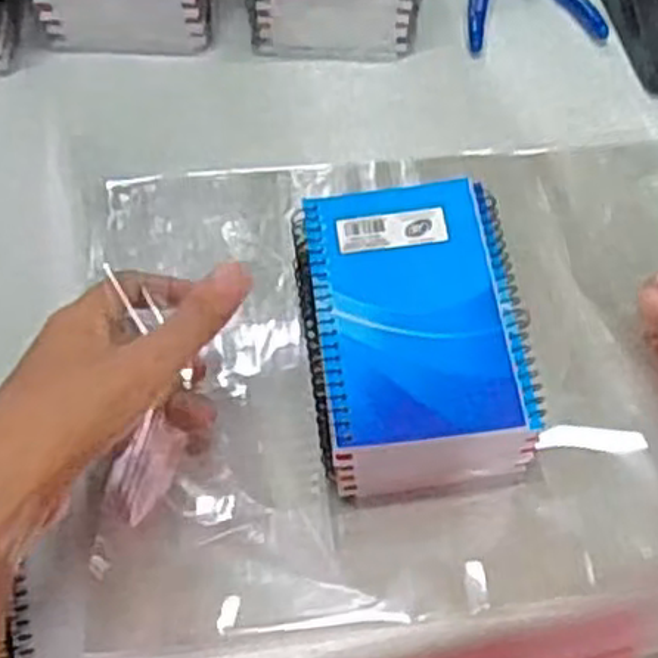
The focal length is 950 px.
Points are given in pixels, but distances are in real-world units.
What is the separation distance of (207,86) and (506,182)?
179mm

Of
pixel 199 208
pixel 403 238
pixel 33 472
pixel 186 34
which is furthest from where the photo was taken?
pixel 186 34

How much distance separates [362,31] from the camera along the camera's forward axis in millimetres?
555

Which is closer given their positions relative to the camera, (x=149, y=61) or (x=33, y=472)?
(x=33, y=472)

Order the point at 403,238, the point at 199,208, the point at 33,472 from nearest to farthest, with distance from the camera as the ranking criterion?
the point at 33,472
the point at 403,238
the point at 199,208

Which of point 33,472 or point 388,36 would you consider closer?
point 33,472

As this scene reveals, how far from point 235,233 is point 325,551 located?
0.173 metres

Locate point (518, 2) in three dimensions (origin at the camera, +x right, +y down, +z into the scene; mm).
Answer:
(119, -205, 591)

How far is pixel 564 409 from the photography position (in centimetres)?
45.7

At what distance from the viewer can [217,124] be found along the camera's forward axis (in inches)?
21.25

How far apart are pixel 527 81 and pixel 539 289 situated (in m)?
0.145

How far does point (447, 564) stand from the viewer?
0.433m

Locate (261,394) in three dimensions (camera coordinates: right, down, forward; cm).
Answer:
(-3.2, 3.2, 47.2)

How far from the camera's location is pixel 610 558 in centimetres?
42.9

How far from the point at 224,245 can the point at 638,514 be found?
9.65 inches

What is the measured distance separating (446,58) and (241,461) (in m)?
0.277

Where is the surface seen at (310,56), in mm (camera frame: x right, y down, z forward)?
(-10, -162, 574)

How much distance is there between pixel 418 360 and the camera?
41.2 cm

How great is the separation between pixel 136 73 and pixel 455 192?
8.52 inches

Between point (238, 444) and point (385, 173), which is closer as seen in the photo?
point (238, 444)

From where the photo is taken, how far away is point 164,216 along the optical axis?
501 mm

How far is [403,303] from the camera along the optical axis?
426mm

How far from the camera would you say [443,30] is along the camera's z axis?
0.580 meters
